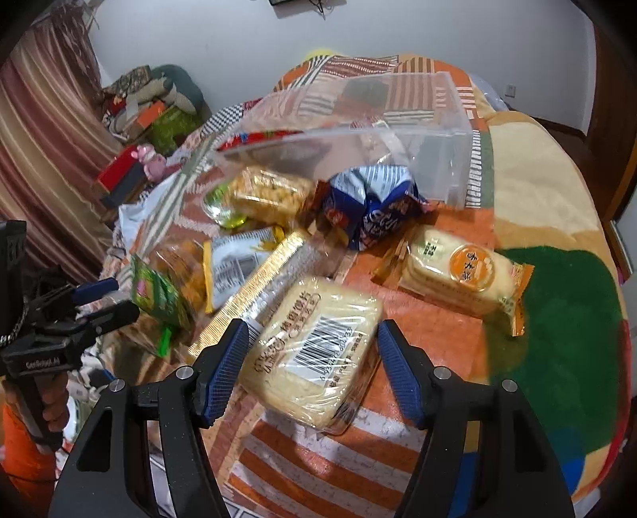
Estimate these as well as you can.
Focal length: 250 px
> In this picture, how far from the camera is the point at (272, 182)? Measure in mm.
210 mm.
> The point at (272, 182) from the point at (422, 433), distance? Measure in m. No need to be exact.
0.22 m.
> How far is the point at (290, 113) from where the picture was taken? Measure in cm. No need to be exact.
31 cm.
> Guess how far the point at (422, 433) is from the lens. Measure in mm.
97 mm.
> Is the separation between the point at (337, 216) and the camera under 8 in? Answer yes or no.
Yes.
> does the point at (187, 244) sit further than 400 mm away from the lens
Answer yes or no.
No.
